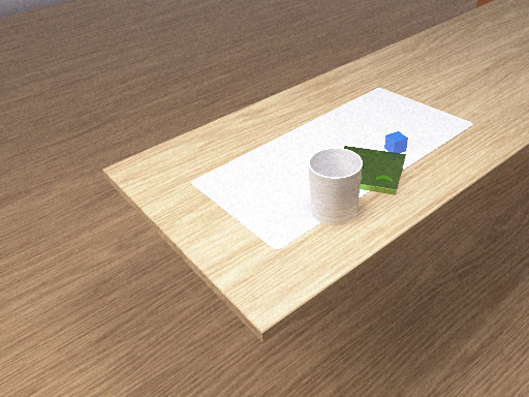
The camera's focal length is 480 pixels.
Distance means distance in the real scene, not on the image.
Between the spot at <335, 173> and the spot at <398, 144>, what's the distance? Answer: 200 mm.
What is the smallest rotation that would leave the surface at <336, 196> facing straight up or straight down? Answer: 88 deg.
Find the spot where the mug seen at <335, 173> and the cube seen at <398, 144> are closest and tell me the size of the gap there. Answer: 172 mm.
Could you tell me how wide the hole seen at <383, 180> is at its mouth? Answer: 32 mm.
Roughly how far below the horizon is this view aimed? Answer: 38 deg.
